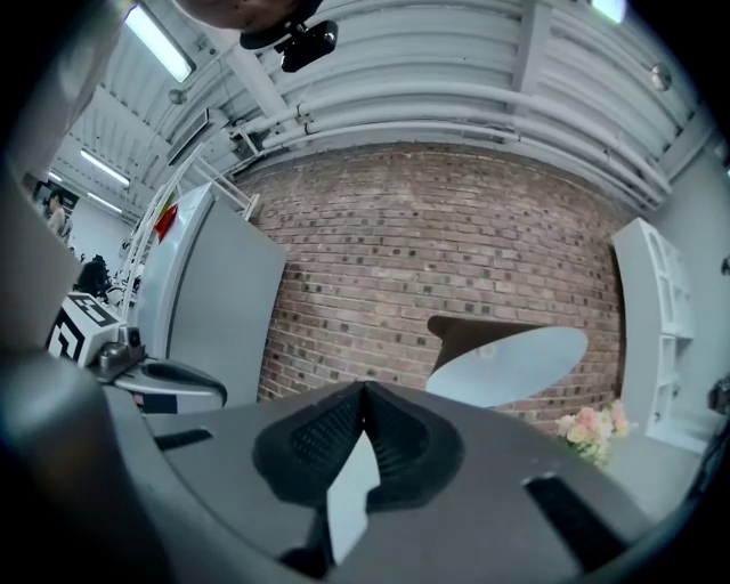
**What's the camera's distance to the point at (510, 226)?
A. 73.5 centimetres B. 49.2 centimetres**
A

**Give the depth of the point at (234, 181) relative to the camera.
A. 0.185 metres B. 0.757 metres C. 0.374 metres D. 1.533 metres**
D

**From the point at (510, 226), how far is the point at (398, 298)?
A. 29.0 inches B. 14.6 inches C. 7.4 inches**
A

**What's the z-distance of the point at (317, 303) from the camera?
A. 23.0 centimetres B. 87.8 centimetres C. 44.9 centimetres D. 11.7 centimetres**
B

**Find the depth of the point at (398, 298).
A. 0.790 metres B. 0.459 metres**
A

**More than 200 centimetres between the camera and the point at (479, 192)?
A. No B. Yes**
A

